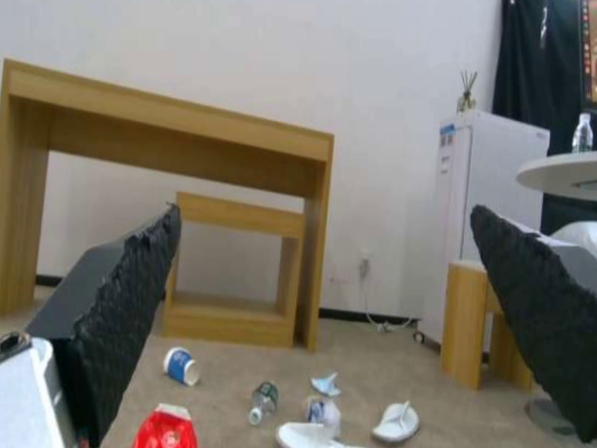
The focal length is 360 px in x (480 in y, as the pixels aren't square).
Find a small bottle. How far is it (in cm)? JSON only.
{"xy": [263, 401], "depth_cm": 109.0}
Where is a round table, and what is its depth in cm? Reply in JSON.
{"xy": [591, 172], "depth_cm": 125.1}
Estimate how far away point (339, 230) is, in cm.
243.7
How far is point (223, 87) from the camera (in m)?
2.252
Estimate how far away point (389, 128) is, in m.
2.532
